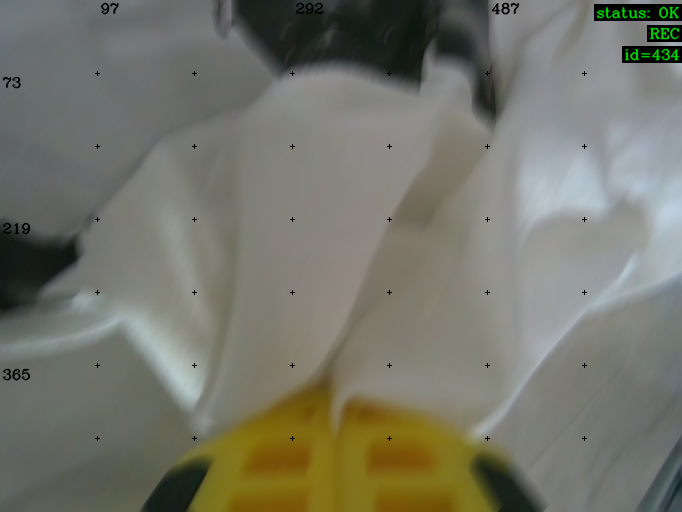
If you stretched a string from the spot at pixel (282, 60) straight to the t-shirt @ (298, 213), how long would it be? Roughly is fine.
~0.05 m
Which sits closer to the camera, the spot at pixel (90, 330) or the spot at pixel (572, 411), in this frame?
the spot at pixel (90, 330)
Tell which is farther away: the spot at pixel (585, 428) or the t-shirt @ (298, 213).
the spot at pixel (585, 428)
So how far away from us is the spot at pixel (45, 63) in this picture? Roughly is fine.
~0.08 m
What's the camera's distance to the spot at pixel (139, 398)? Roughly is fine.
~0.09 m
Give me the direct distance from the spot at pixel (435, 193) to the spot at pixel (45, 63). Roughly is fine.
~0.10 m
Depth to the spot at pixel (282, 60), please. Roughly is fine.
~0.11 m
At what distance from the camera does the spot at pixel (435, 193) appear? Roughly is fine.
~0.12 m
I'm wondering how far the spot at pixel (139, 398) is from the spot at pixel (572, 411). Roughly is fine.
~0.19 m
